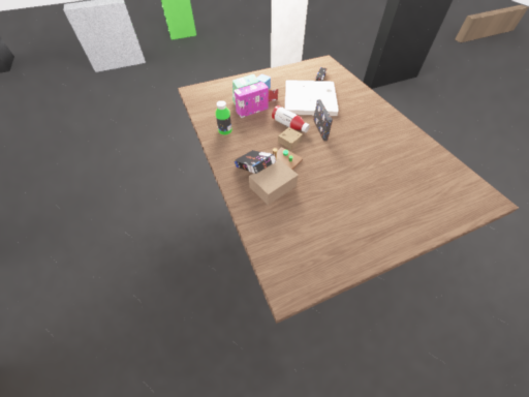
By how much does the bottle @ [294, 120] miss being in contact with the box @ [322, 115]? 3.9 centimetres
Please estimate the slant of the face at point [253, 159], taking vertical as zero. 63°
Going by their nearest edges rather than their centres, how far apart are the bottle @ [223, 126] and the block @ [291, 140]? 18.3 centimetres
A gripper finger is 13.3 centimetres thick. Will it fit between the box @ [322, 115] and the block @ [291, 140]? No
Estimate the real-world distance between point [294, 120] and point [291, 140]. 8.9 centimetres
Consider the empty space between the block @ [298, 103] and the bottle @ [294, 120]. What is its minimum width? 2.1 centimetres
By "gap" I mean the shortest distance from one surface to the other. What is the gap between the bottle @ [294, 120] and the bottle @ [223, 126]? 15.9 centimetres
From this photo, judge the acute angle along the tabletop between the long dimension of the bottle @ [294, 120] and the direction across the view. 42°
